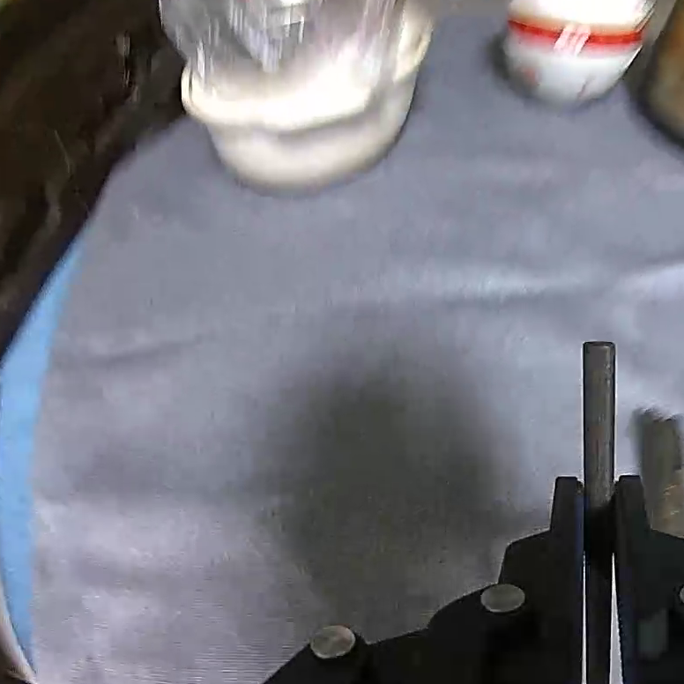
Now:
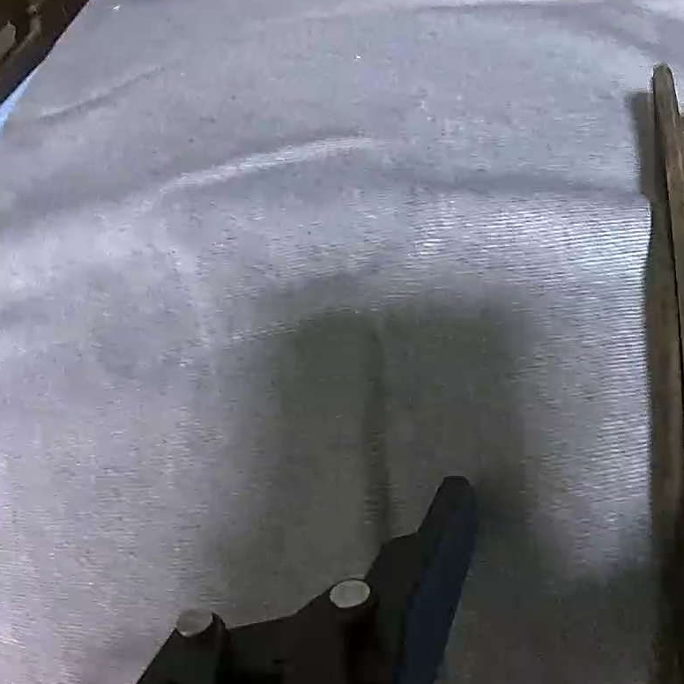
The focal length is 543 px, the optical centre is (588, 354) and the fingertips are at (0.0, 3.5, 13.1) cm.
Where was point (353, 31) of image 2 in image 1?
[381, 332]
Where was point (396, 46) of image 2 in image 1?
[414, 356]
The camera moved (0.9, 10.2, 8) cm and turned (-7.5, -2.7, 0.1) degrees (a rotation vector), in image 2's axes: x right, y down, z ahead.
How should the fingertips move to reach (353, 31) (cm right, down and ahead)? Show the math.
In image 1: (381, 332)
Lens distortion: too large to triangulate
Estimated depth: about 20.6 cm
Right of the camera: about -11.1 cm
Down from the camera: about -15.3 cm
Offset = (right, down, depth) - fingertips = (-11.1, -15.3, 20.6) - (0.0, 3.5, 13.1) = (-11.1, -18.8, 7.5) cm
Would the fingertips close on that exact spot? no
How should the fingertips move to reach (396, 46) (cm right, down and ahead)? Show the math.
In image 1: (414, 356)
Lens distortion: too large to triangulate
Estimated depth: about 20.3 cm
Right of the camera: about -8.6 cm
Down from the camera: about -13.8 cm
Offset = (right, down, depth) - fingertips = (-8.6, -13.8, 20.3) - (0.0, 3.5, 13.1) = (-8.6, -17.3, 7.2) cm
Would the fingertips close on that exact spot? no
